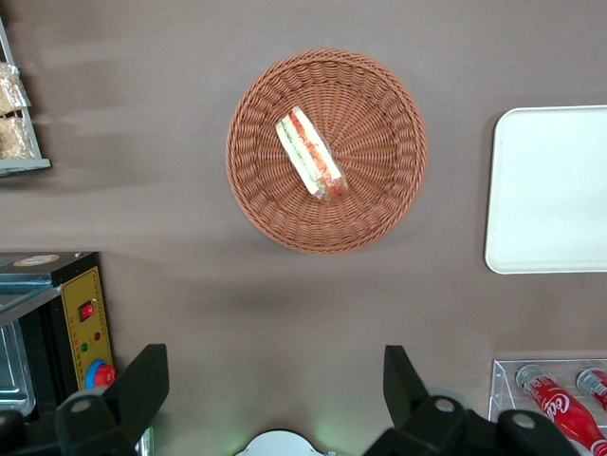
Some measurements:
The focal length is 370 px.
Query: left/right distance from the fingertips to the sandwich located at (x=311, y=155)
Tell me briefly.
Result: Measured left/right from the fingertips, the sandwich located at (x=311, y=155) sits 21 millimetres to the right.
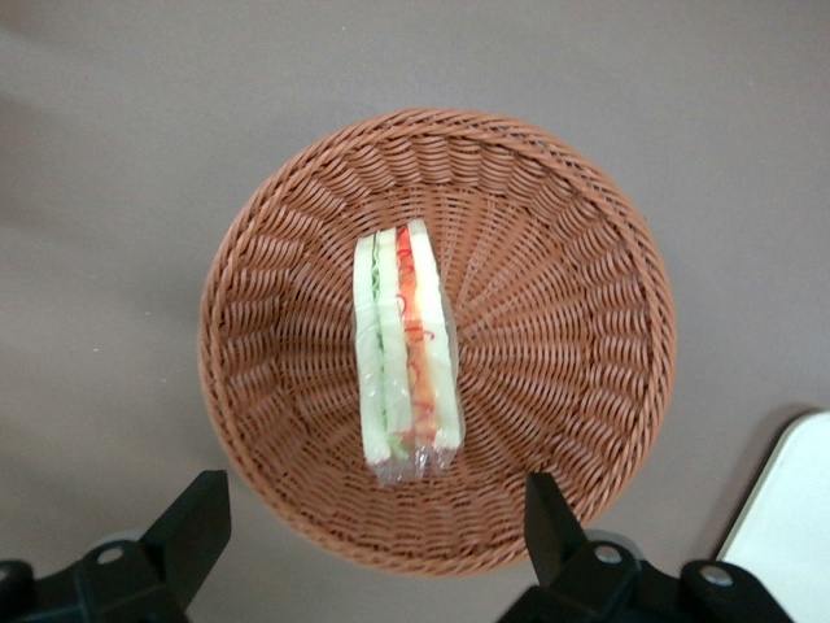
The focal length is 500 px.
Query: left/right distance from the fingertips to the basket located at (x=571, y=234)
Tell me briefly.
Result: Measured left/right from the fingertips, the basket located at (x=571, y=234) sits 113 millimetres to the right.
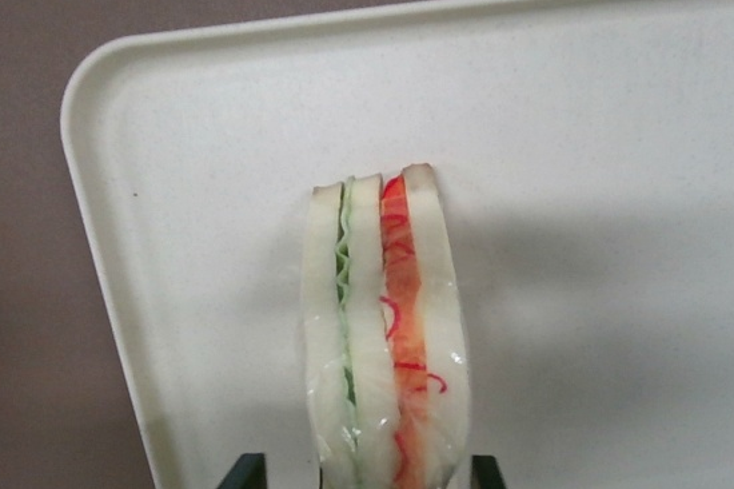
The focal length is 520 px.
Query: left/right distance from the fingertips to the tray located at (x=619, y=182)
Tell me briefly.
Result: Measured left/right from the fingertips, the tray located at (x=619, y=182) sits 93 millimetres to the right.
